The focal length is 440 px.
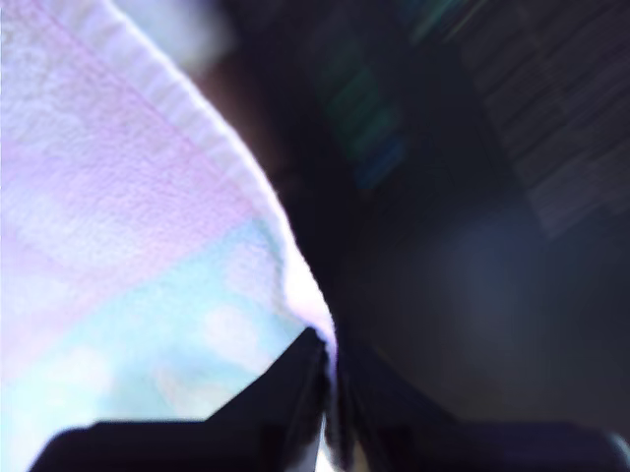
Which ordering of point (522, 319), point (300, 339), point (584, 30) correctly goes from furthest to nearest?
point (522, 319) > point (584, 30) > point (300, 339)

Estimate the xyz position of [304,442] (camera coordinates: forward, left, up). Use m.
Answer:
(0.092, 0.003, -0.042)

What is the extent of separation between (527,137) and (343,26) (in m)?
0.136

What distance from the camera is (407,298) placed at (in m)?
0.308

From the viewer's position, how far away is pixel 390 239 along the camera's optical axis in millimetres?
303

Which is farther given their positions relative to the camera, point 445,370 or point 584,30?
point 445,370

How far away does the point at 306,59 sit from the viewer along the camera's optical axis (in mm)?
307

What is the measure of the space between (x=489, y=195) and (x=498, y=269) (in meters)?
0.046

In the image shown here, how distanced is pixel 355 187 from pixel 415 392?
0.231 m

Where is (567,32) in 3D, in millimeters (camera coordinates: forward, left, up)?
(223, -123, 103)

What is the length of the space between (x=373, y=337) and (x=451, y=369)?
60 mm

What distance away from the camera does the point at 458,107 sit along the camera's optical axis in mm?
262

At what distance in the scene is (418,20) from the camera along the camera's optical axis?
26.5 cm

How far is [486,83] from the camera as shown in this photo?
9.84 inches

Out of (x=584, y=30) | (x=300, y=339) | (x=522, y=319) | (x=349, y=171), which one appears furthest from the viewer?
(x=349, y=171)

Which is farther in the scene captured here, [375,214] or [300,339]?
[375,214]

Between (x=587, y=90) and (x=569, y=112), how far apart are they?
1.2cm

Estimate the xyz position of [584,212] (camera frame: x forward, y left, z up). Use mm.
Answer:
(237, -139, 14)

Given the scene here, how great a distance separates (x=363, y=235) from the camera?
0.315m

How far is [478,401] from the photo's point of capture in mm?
295

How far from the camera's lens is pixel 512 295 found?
0.878ft

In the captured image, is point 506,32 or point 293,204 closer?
point 506,32

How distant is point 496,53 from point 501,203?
0.270ft
